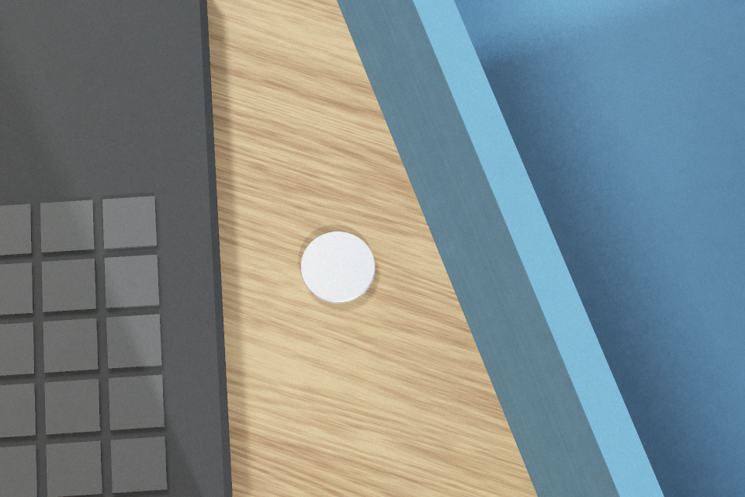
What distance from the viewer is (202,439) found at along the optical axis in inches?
26.47

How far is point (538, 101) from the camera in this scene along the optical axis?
71.9cm

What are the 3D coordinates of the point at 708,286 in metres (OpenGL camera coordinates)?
(0.103, -0.012, -0.699)

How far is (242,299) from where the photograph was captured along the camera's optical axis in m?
0.70

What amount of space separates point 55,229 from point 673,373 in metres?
0.19

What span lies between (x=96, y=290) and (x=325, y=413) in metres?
0.08

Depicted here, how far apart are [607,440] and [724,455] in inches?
5.08

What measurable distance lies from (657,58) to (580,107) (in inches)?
1.19

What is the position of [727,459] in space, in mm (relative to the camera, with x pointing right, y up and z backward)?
(106, -63, -681)

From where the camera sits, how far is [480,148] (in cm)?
58.7

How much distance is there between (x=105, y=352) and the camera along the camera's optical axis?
681 mm

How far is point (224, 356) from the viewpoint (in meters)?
0.69

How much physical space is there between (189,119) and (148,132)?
0.044 feet

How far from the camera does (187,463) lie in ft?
2.20

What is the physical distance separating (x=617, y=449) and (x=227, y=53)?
0.743 feet

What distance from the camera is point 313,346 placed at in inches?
27.35

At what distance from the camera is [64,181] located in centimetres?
69.9

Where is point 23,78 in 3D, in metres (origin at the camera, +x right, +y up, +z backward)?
(-0.109, 0.053, -0.710)
